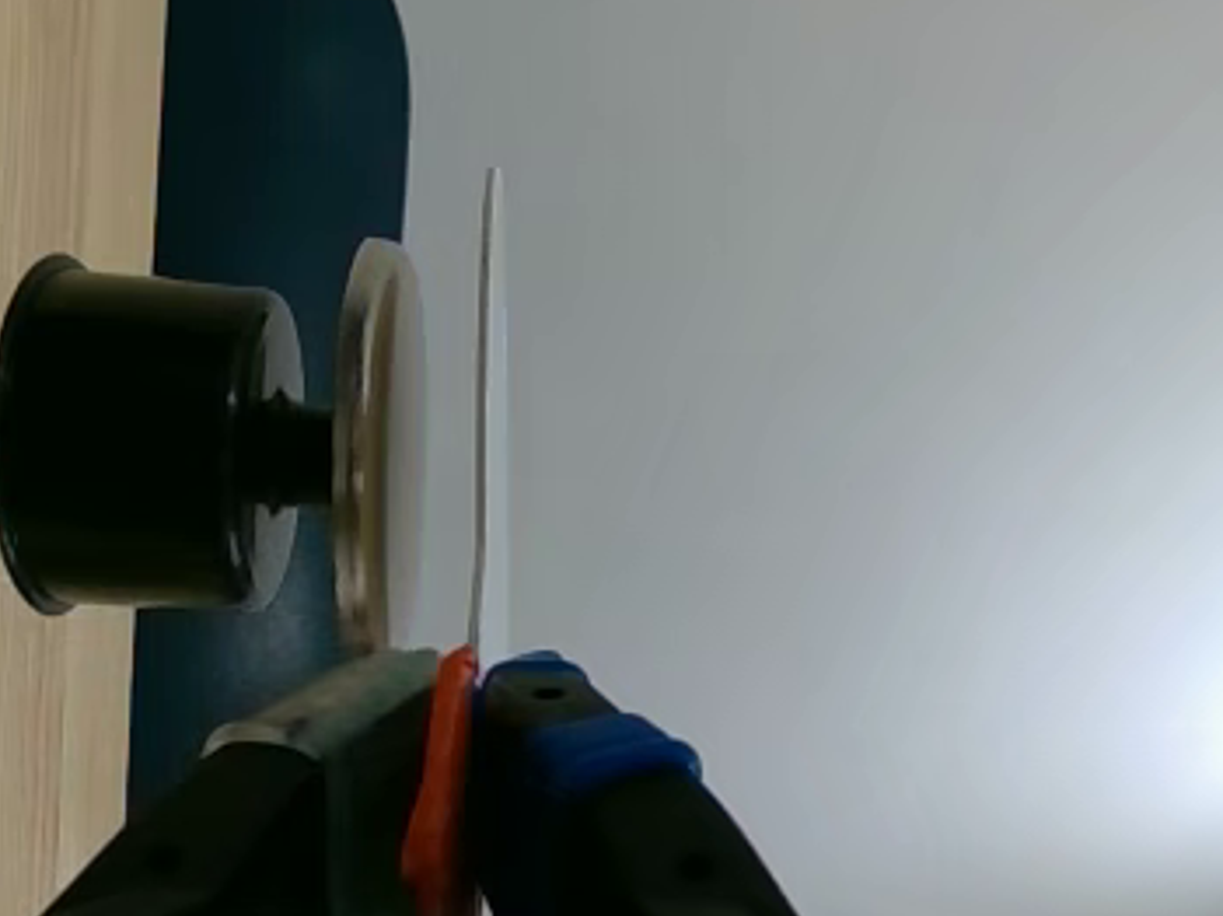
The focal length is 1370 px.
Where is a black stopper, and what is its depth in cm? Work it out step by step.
Location: (162, 452)
Edges: (158, 281), (158, 603)
Size in the image = 603 - 281 = 322 px
Physical size ~ 3.4 cm
Distance from the camera = focal length * physical size / size in the image = 1370 * 3.4 / 322 = 14.5 cm
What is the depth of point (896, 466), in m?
1.408
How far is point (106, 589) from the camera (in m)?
0.146
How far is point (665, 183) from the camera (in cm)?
113.6
